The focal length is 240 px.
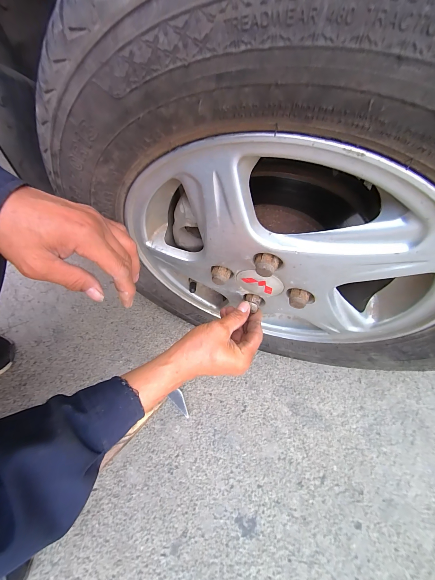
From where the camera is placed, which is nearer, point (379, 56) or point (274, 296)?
point (379, 56)

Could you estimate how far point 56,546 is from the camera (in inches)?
14.04

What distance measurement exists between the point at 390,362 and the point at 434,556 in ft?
1.162

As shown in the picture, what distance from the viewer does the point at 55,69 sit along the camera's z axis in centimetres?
14.1

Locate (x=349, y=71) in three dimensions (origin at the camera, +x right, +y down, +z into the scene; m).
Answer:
(0.053, -0.090, 0.103)

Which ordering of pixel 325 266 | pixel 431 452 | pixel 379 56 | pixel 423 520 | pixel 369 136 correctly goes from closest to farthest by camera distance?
pixel 379 56, pixel 369 136, pixel 325 266, pixel 423 520, pixel 431 452

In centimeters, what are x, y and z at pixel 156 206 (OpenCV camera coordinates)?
(-7.5, -9.9, 28.1)

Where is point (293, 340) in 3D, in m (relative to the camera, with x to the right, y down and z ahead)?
(0.127, 0.088, 0.425)

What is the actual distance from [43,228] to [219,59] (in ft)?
0.565

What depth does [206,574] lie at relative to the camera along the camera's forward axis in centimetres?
36.8

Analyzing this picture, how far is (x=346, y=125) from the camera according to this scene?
12.7cm

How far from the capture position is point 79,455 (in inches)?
8.39

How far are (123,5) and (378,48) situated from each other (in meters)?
0.111

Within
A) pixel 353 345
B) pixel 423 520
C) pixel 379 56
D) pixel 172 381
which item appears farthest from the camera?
pixel 423 520

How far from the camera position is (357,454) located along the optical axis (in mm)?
463

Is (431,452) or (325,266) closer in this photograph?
(325,266)

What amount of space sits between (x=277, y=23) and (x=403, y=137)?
7.8 centimetres

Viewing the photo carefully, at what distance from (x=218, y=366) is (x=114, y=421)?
0.126m

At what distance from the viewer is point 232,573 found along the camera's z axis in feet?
1.221

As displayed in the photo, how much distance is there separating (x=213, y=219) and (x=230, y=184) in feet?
0.138

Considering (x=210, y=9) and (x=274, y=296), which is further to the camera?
(x=274, y=296)

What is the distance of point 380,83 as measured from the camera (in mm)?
104

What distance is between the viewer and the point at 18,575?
31.2cm
